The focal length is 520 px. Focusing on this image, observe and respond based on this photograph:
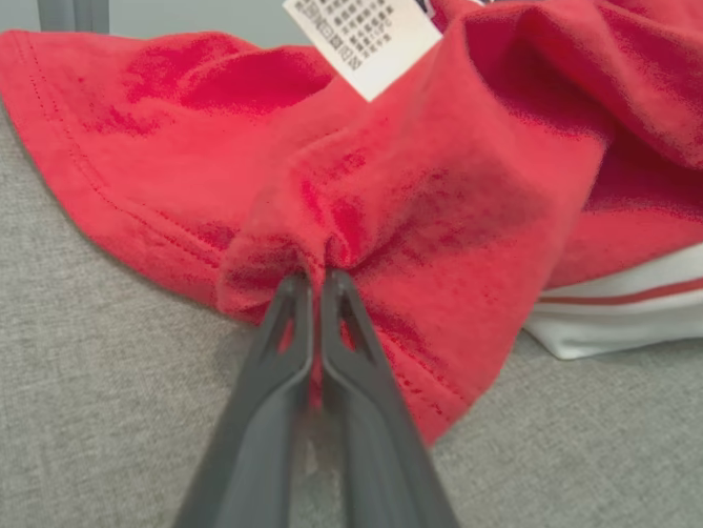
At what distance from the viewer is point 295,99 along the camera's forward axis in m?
0.208

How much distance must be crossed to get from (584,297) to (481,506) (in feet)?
0.217

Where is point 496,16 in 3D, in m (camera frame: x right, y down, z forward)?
(0.032, -0.054, 0.115)

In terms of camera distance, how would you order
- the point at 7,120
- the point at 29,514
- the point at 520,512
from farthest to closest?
the point at 7,120 > the point at 520,512 > the point at 29,514

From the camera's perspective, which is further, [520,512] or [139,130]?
[139,130]

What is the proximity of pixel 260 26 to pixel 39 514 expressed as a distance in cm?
63.7

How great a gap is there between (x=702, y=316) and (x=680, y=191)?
46 millimetres

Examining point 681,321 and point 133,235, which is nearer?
point 133,235

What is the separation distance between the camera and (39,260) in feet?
0.435

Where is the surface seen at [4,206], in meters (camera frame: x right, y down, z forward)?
(-0.105, -0.017, 0.144)

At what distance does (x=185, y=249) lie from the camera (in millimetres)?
135

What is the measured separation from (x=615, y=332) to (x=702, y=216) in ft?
0.133

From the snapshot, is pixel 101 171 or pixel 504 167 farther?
pixel 101 171

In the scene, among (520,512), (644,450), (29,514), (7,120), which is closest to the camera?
(29,514)

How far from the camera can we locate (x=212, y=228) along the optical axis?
0.137 meters

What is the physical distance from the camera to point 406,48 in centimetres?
12.8

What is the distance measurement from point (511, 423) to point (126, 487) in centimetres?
9.6

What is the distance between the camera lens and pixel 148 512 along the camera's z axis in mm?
97

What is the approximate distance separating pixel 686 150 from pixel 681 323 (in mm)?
59

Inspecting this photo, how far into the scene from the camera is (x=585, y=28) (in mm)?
116

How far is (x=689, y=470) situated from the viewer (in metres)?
0.148

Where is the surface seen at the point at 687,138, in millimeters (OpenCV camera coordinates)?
(82, -31, 132)

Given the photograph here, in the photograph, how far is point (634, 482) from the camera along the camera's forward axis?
0.139 metres
